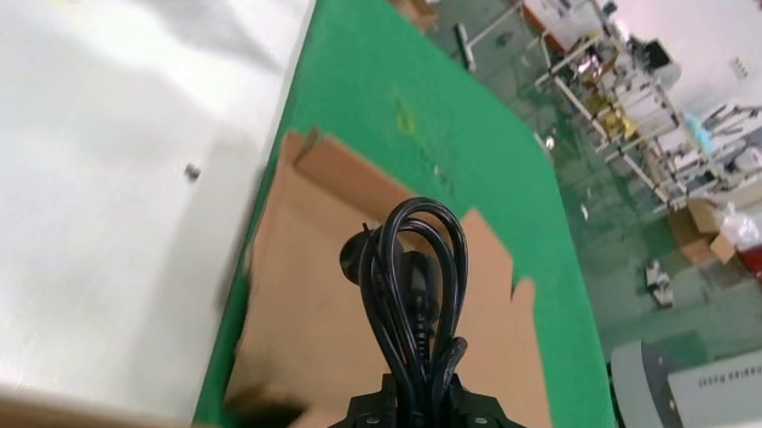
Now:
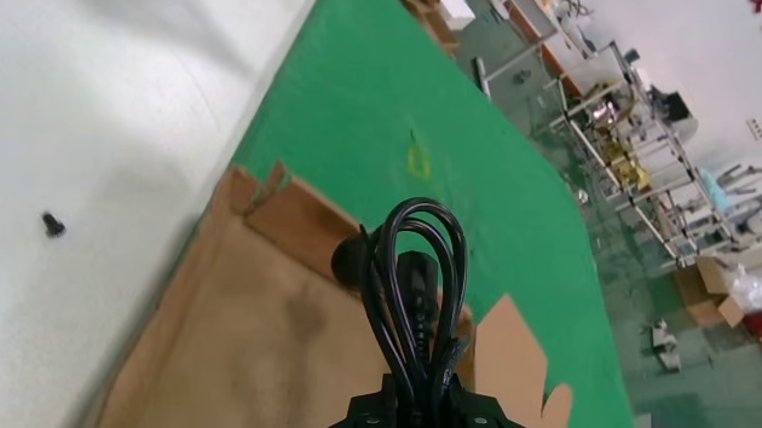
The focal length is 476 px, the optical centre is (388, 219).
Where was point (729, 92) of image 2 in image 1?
[710, 34]
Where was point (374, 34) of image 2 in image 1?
[362, 26]
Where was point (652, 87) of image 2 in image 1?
[631, 37]
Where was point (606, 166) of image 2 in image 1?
[593, 118]
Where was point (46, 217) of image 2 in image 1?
[188, 168]
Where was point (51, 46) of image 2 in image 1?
[163, 66]
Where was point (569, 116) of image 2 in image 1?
[553, 73]
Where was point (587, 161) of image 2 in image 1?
[574, 115]
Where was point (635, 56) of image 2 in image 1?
[613, 7]
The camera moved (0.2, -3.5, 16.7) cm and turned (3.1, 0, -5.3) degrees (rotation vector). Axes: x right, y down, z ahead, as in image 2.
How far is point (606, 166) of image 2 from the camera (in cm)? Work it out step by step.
Match in image 1: (593, 118)
Lens distortion: small
With the camera's turn undone = (593, 118) rotated by (-3.1, 0, 5.3) degrees = (598, 164)
Shift in x = 598 - 606 = -8 px, too small to triangulate
Estimated depth ≈ 433.3 cm
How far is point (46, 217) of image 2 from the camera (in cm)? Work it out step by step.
Match in image 1: (188, 168)
Lens distortion: small
With the camera's turn undone = (188, 168) rotated by (-3.1, 0, 5.3) degrees = (193, 176)
Shift in x = 193 - 46 = 147 px
Pixels from centre = 193 - 388 = -195 px
Depth = (focal length * move right - pixels from centre * move ahead) / shift = (476 * 0.2 - (-195) * 16.7) / 147 = (95.2 - (-3256.5)) / 147 = 3351.7 / 147 = 22.8 cm
